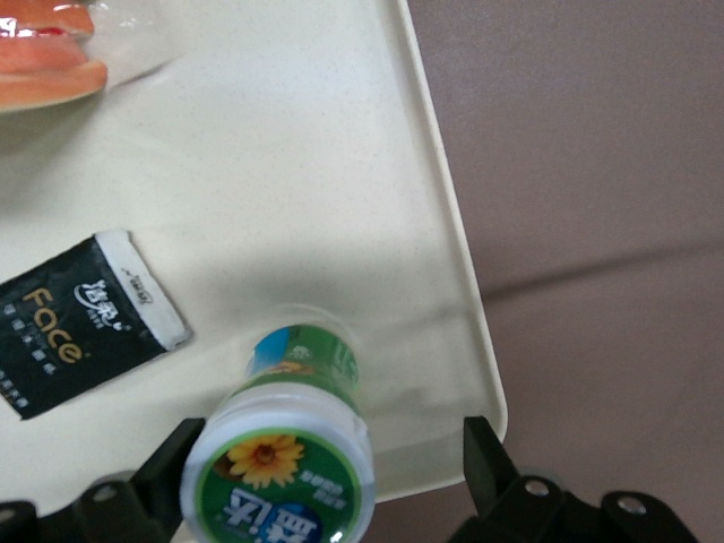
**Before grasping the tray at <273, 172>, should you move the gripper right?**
No.

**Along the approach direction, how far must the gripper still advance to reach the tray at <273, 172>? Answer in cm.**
Roughly 4.1 cm.

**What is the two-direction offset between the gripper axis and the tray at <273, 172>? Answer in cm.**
Left by 3.0 cm, then up by 9.1 cm.

